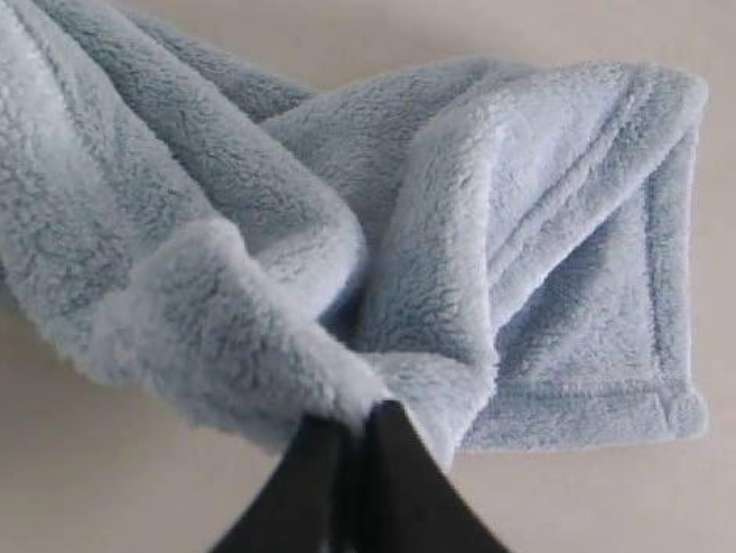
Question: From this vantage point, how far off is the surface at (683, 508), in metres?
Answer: 0.296m

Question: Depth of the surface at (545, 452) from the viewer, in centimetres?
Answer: 28.3cm

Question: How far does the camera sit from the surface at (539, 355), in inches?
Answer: 10.0in

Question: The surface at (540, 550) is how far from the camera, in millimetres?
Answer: 279mm

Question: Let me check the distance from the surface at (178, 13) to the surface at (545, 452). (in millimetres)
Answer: 203mm

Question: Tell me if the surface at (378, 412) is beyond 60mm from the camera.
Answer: Yes

